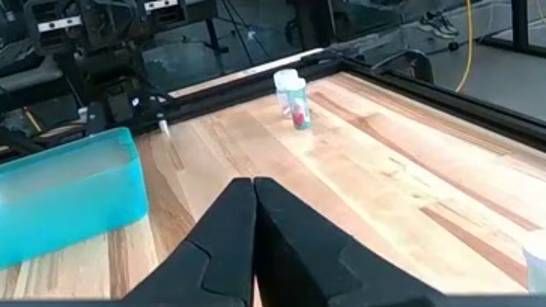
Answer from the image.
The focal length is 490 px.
### Farther one, pixel (27, 211) or pixel (492, 69)?
pixel (492, 69)

### If I'm looking through this camera, how far away is pixel (533, 107)? No need to be exact. Say it as you would aloud.
two thousand four hundred twenty-four millimetres

### Tell me how far into the scene pixel (512, 85) sits, measured from the camera. No need to be exact. Say it as you would aloud.
two thousand seven hundred twenty-six millimetres

### For the log: distance between pixel (533, 107) and pixel (238, 173)? No need to be exact. Say it as you would aloud.
two thousand two hundred sixty-three millimetres

### In terms of distance to the camera, which is greater: pixel (77, 130) or pixel (488, 121)?
pixel (77, 130)

### How distant is pixel (512, 85) from pixel (488, 121)? No need to be exact. Say it as you would aloud.
two thousand four hundred forty-three millimetres

### Along the viewing direction, how far away is pixel (238, 173)? No need to be exact. Say it as you would aloud.
five hundred forty-nine millimetres

### How far are pixel (492, 69) and pixel (77, 130) from each other? No need to be exact. Say it as you would aloud.
two thousand seven hundred fifty millimetres

